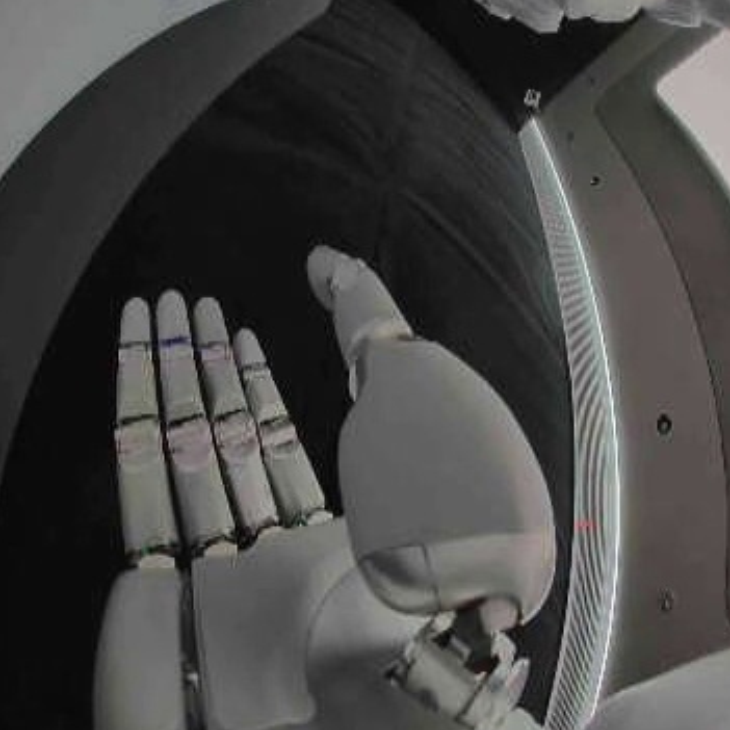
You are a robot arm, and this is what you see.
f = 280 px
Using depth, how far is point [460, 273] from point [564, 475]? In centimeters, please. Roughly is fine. 97 cm
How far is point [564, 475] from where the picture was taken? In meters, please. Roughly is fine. 1.16 m
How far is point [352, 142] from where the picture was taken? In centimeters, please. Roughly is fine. 81 cm
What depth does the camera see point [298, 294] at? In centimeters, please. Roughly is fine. 59 cm
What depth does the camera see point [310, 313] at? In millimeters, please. 601 mm
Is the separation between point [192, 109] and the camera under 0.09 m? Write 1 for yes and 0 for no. 0
